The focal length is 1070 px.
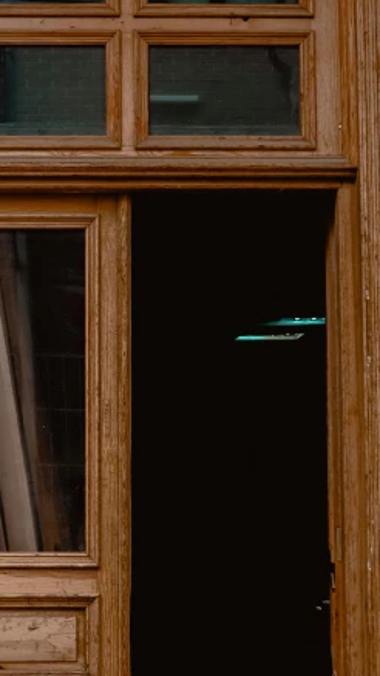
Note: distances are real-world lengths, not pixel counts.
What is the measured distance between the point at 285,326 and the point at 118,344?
6.19m

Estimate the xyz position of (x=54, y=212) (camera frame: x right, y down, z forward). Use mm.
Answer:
(-517, -481, 4077)

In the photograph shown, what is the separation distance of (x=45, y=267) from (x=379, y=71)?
4.78ft

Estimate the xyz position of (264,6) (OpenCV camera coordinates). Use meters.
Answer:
(0.29, -1.28, 4.17)

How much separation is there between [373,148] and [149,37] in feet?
3.15

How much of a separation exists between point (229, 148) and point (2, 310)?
1.07 metres

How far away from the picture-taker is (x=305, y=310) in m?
9.43

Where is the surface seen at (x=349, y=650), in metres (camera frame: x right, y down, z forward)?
(0.59, 1.15, 3.96)

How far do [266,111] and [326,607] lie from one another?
261 cm

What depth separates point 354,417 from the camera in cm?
402

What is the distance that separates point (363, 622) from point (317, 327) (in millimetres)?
6427

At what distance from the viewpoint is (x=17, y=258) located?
4.09 meters

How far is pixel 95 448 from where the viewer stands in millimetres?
4019

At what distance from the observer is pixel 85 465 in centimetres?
403

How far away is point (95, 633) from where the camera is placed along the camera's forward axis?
3.96 meters

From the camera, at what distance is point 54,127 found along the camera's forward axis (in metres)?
4.08

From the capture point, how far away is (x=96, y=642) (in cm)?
396

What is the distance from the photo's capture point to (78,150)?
4.05 meters
